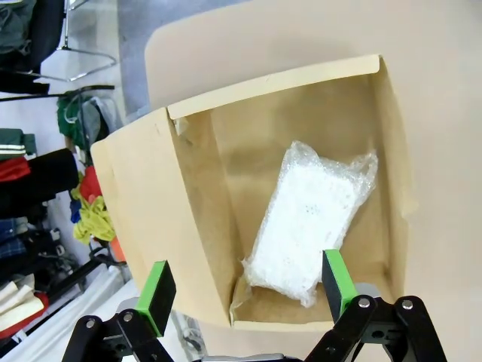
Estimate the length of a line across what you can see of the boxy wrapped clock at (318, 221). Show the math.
True span ~ 7.8 cm
Edges: (270, 202), (345, 233)
Apparent span = sqrt((345 - 270)**2 + (233 - 202)**2) = 81 px
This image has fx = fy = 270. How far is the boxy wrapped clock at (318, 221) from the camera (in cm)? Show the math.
Distance from the camera = focal length * true span / apparent span = 270 * 7.8 / 81 = 26.0 cm
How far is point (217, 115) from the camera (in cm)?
30.4
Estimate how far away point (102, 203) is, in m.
1.283
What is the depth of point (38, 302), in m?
0.926
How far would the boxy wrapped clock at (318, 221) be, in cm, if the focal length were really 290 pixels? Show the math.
Distance from the camera = focal length * true span / apparent span = 290 * 7.8 / 81 = 27.9 cm
